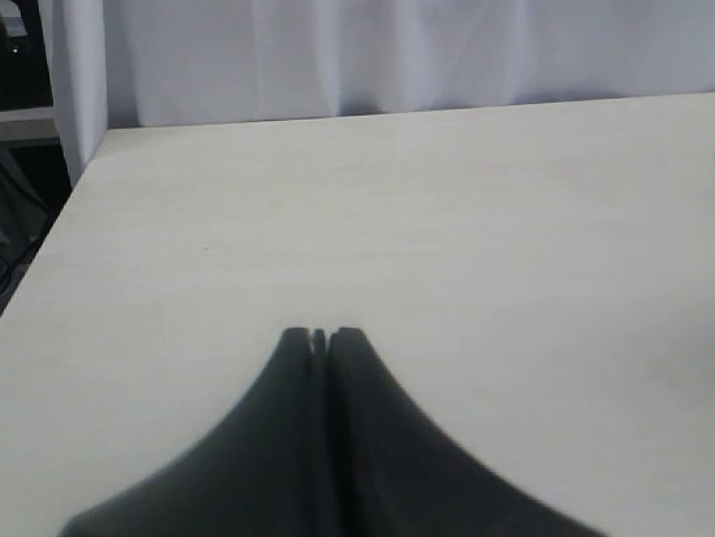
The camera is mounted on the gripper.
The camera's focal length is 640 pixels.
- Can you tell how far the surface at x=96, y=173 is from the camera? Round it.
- 0.58 meters.
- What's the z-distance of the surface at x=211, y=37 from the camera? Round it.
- 0.61 meters.
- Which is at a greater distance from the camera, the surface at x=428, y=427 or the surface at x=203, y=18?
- The surface at x=203, y=18.
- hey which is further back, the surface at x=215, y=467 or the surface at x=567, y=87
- The surface at x=567, y=87.
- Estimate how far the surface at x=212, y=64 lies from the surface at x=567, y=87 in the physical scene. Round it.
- 0.38 meters.
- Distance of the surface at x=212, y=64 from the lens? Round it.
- 0.63 meters.
